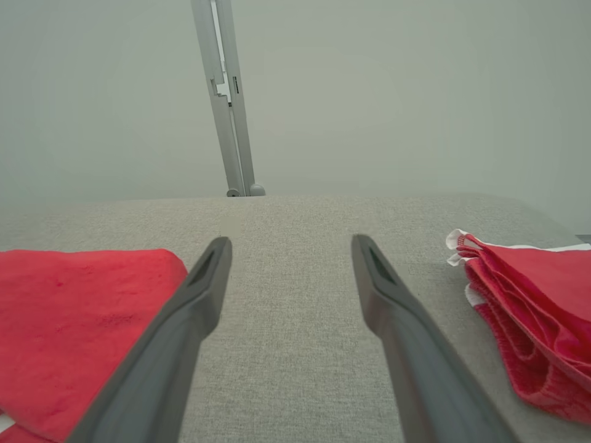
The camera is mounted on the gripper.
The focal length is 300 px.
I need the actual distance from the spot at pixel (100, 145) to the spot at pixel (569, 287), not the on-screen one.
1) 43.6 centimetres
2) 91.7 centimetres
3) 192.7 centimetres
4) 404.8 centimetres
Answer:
2
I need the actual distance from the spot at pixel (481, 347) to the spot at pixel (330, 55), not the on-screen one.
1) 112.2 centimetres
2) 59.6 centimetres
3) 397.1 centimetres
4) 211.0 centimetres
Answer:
2
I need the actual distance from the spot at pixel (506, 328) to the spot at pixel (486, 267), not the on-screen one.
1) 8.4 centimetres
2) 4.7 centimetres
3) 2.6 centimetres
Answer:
2
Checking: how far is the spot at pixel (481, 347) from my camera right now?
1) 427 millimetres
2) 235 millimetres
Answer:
2
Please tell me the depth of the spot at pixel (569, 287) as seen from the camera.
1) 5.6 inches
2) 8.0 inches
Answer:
2
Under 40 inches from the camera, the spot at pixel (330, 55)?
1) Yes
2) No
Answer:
1
